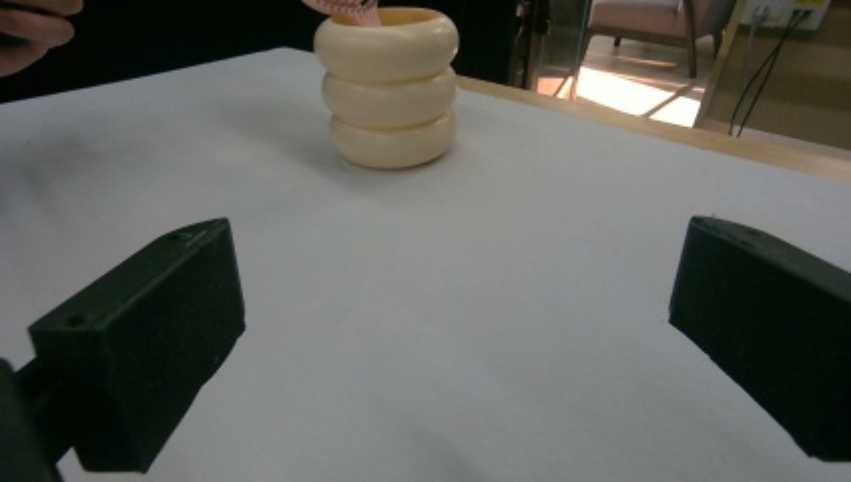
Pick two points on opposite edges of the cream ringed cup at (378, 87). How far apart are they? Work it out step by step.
True size: about 9.7 cm
Edge pixels: (322, 87), (456, 87)
Apparent size = 456 - 322 = 134 px
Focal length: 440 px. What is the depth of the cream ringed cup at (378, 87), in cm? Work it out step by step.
Depth = focal length * true size / apparent size = 440 * 9.7 / 134 = 31.9 cm
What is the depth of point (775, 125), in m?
1.222
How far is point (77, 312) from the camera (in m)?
0.057
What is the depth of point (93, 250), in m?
0.256
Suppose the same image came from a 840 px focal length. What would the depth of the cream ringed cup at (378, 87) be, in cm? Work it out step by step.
Depth = focal length * true size / apparent size = 840 * 9.7 / 134 = 60.8 cm
